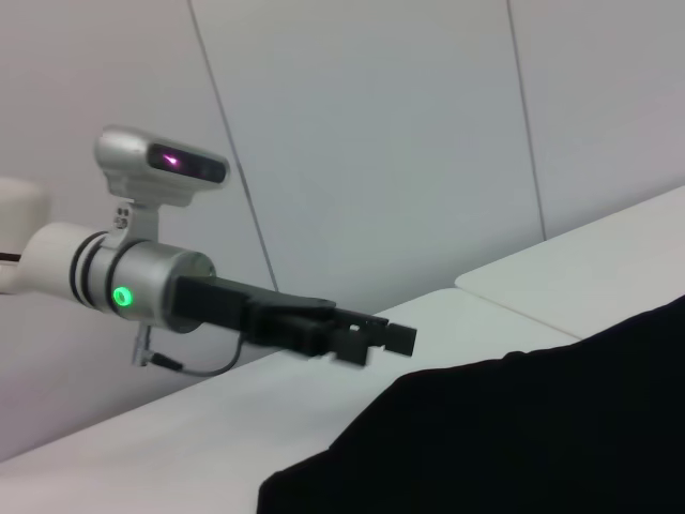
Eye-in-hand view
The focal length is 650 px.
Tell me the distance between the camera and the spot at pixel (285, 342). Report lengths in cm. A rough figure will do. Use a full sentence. Measured from the camera, the spot at pixel (285, 342) is 45 cm away.
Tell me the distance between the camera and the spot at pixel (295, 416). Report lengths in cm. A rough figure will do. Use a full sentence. Measured from the camera, the spot at pixel (295, 416) is 63 cm away.
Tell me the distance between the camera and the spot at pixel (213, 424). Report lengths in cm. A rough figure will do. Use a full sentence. Measured from the camera, the spot at pixel (213, 424) is 66 cm away.
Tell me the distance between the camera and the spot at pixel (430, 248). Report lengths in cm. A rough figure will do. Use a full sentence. Measured from the camera, the spot at pixel (430, 248) is 89 cm away.
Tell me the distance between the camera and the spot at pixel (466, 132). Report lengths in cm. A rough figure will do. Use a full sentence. Measured from the camera, the spot at pixel (466, 132) is 87 cm away.
